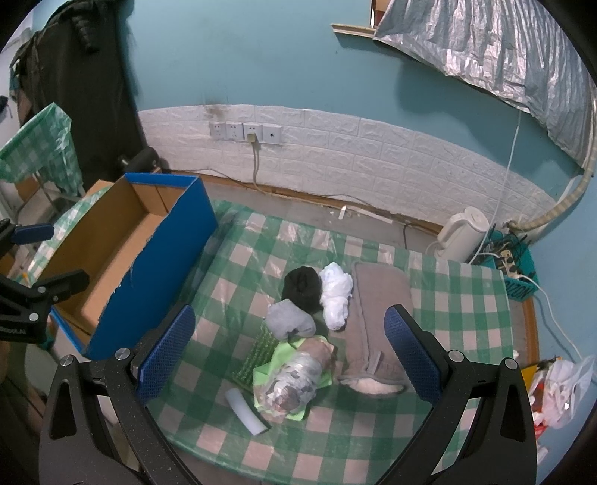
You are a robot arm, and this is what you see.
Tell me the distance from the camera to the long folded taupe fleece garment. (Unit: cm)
29.1 centimetres.
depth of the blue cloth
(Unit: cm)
The camera can't see the blue cloth from here.
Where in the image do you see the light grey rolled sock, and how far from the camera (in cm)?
(x=289, y=319), 26.6 centimetres
